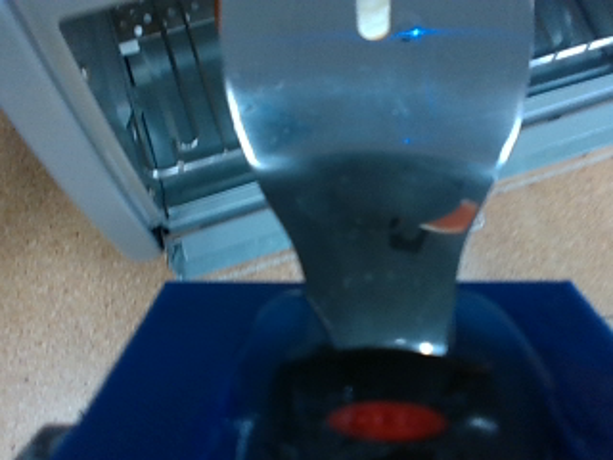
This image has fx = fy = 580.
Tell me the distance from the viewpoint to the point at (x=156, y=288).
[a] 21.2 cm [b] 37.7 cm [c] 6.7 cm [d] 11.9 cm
b
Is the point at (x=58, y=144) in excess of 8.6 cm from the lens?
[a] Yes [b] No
a
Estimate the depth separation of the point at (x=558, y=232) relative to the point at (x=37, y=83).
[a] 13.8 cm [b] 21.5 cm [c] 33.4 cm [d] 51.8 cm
b
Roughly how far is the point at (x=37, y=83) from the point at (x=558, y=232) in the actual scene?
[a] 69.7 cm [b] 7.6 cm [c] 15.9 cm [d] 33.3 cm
d
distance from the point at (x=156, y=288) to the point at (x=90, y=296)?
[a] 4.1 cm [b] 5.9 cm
a
